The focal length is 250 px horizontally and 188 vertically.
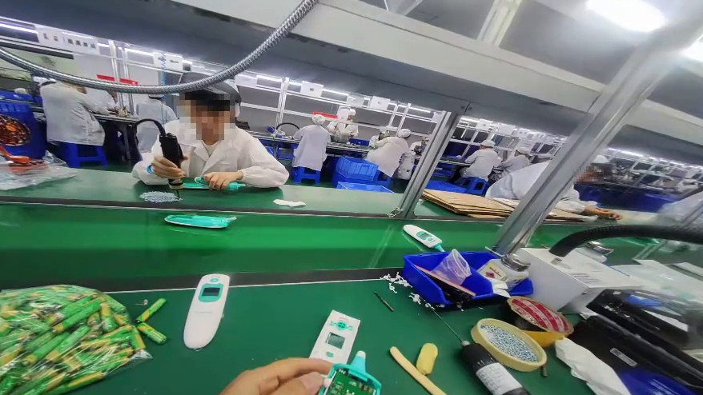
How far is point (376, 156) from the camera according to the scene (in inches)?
152.58

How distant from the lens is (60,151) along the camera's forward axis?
232.5 cm

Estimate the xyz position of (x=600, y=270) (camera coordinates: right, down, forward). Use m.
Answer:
(0.473, 0.189, 0.541)

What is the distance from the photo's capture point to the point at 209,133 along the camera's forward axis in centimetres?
78.0

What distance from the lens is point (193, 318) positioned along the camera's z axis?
0.274 m

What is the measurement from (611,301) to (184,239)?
0.929 meters

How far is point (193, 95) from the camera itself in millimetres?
700

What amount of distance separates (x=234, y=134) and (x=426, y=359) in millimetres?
978

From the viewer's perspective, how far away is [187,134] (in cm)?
82.1

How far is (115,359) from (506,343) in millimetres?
501

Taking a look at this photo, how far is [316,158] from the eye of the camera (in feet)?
11.162

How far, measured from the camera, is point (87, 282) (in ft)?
2.064

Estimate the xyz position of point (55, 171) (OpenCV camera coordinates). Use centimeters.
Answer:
(-88.8, -10.9, 62.7)

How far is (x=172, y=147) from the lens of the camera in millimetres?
546

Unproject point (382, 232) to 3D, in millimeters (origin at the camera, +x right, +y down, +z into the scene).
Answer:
(105, 167, 885)

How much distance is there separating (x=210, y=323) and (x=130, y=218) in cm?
70.5

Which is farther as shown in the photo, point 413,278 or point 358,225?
point 358,225

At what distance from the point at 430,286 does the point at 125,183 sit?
0.937m

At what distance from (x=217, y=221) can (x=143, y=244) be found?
1.220ft
